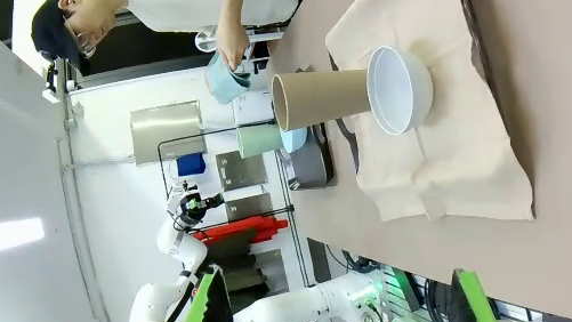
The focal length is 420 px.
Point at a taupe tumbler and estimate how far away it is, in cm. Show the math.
Location: (308, 98)
Edges: (318, 72), (322, 122)
Size in the image = √((322 − 318)² + (122 − 72)²) = 50 px
Physical size ≈ 7.3 cm
Distance = focal length × physical size ÷ size in the image = 420 × 7.3 ÷ 50 = 61.3 cm
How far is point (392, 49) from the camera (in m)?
0.48
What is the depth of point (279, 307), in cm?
111.0
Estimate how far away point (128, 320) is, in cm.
420.6
